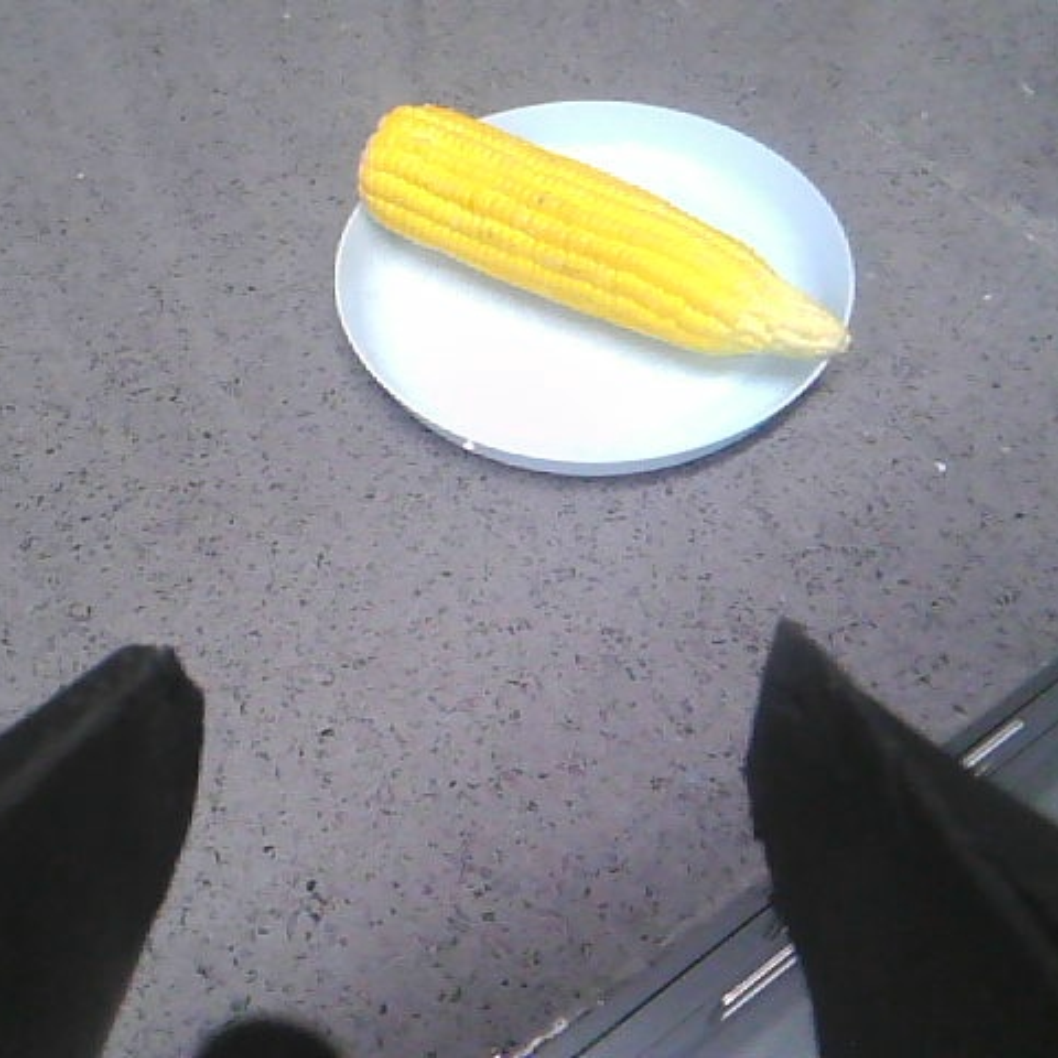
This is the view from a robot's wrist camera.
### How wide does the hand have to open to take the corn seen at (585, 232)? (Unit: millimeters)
45 millimeters.

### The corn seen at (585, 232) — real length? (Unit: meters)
0.179 meters.

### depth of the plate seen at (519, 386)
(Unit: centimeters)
37.2 centimeters.

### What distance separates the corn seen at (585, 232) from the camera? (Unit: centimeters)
35.6 centimeters.

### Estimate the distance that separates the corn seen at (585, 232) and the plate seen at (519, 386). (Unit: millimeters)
56 millimeters.

